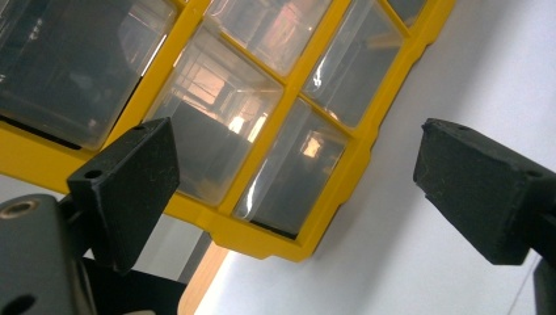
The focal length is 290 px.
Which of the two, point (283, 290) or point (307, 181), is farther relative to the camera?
point (283, 290)

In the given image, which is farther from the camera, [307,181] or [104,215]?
[307,181]

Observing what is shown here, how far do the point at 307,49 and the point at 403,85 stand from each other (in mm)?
126

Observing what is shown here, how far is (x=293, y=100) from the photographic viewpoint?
0.241 meters

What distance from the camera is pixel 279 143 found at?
0.242 m

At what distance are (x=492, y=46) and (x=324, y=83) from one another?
0.150 m

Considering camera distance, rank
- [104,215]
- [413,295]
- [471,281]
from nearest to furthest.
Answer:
[104,215], [471,281], [413,295]

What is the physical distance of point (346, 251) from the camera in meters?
0.264

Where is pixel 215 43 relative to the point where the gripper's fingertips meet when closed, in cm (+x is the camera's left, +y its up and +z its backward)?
(5.0, 7.8, -9.8)

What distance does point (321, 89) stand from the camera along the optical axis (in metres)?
0.246

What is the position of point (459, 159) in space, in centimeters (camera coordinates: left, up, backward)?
(-5.1, -0.1, -7.9)

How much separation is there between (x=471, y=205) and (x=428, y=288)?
0.157m

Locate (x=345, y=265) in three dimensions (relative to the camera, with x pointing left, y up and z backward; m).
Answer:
(-0.062, -0.098, -0.258)

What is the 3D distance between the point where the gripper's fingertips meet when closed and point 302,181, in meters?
0.167

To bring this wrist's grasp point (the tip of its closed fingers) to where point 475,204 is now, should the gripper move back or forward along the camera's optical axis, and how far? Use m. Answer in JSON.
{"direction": "back", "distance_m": 0.033}

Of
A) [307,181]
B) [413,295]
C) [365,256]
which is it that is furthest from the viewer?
[307,181]

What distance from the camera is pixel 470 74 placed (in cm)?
25.0

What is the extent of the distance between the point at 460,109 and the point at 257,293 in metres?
0.281

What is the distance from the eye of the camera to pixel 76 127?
181 millimetres

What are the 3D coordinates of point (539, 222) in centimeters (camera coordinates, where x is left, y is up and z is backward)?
(-5.9, -1.5, -6.3)

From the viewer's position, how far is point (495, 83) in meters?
0.230

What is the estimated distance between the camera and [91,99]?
0.182 metres

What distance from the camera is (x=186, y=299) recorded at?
1.508 feet

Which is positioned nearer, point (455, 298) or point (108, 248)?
point (108, 248)

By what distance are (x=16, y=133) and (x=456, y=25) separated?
0.370 meters

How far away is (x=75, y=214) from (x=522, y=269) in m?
0.223

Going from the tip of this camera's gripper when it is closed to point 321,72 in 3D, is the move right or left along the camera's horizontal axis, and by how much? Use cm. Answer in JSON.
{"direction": "right", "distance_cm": 3.4}
